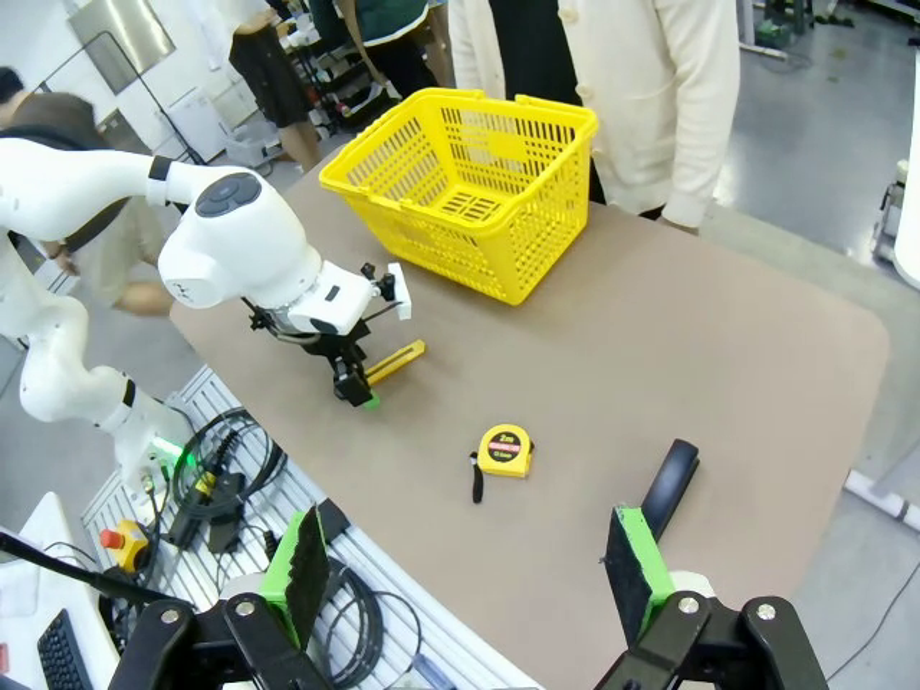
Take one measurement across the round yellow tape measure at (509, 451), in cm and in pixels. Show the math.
Real span ≈ 7.4 cm
Edges: (475, 470), (530, 440)
Span in pixels = √((530 − 475)² + (470 − 440)²) = 63 px
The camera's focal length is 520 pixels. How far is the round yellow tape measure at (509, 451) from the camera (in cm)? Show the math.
Distance from the camera = focal length × real span ÷ span in pixels = 520 × 7.4 ÷ 63 = 61.1 cm
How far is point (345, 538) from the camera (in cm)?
76.0
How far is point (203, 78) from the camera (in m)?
3.48
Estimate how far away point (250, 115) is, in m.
3.70
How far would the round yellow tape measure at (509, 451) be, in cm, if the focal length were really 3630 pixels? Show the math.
Distance from the camera = focal length × real span ÷ span in pixels = 3630 × 7.4 ÷ 63 = 426.4 cm
